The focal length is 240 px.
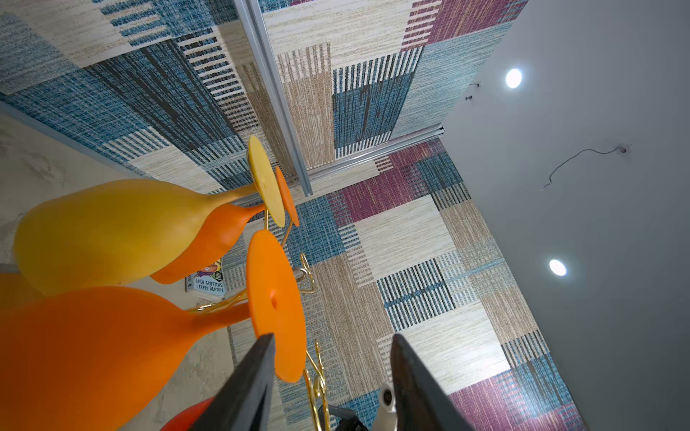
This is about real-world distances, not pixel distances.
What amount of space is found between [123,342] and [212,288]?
0.627 metres

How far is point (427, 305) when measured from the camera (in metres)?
0.792

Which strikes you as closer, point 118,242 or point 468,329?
point 118,242

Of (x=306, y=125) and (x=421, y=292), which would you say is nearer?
(x=306, y=125)

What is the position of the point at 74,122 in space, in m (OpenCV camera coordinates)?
(-0.447, -0.140, 0.416)

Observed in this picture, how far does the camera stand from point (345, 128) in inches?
28.98

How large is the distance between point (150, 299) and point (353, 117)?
646 millimetres

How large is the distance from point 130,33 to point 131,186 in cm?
29.1

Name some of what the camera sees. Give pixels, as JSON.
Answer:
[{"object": "orange wine glass", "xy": [93, 354]}]

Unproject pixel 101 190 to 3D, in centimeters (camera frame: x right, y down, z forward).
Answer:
(-17.2, -1.3, 17.8)

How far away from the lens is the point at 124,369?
12.0cm

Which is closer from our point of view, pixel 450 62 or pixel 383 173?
pixel 450 62

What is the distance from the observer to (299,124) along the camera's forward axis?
64.9 cm

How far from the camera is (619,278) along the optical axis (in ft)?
4.796

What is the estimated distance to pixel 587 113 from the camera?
4.386 feet

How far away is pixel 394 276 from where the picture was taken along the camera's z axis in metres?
0.823

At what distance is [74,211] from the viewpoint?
0.546 feet

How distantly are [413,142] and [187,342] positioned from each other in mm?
947
